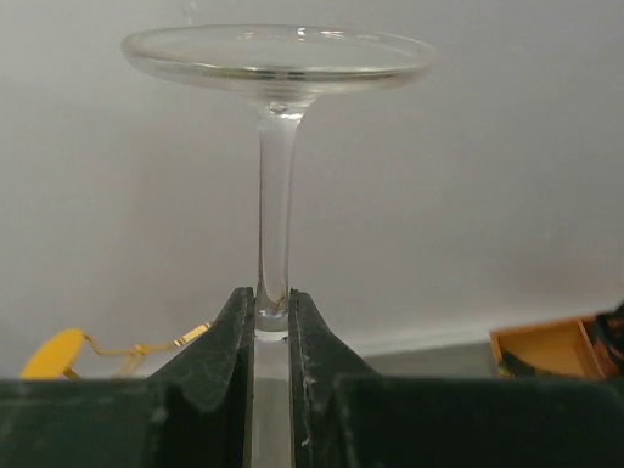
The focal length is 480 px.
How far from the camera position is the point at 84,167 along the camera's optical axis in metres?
0.55

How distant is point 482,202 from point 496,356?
163 millimetres

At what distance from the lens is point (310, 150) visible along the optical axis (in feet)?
1.62

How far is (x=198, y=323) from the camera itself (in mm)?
696

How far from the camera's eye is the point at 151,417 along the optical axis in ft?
0.12

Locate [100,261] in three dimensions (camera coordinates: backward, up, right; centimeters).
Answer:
(-64.3, -3.9, -29.4)

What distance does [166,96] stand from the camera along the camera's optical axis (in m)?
0.48

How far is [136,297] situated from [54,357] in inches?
8.80

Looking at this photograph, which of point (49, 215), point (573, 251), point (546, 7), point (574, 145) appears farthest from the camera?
point (49, 215)

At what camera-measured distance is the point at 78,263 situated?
65.2 cm

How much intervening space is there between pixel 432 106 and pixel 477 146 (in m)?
0.06

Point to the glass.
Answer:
(277, 165)

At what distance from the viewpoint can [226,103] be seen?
18.66 inches

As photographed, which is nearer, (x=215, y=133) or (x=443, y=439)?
(x=443, y=439)

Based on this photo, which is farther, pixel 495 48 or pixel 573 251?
pixel 573 251

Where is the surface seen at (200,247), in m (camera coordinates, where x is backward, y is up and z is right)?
(-0.600, -0.017, -0.143)

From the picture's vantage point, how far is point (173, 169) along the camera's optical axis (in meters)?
0.53

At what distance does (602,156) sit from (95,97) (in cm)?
50.2
